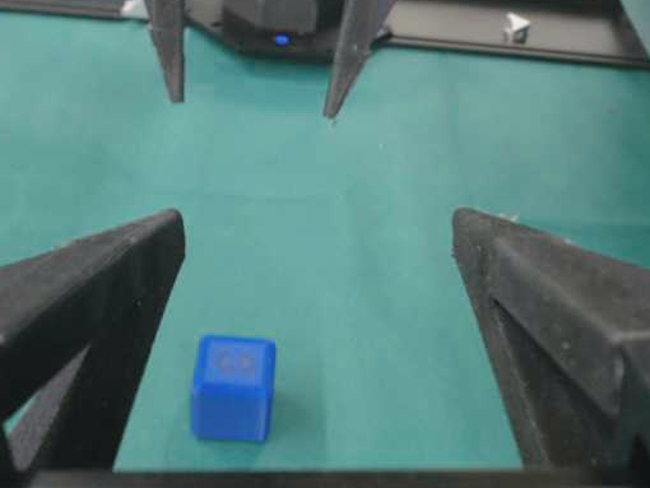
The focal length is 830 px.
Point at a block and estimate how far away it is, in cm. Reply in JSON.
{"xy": [232, 382], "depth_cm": 39.9}
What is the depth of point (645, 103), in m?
0.733
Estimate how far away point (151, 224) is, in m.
0.139
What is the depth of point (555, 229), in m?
0.588
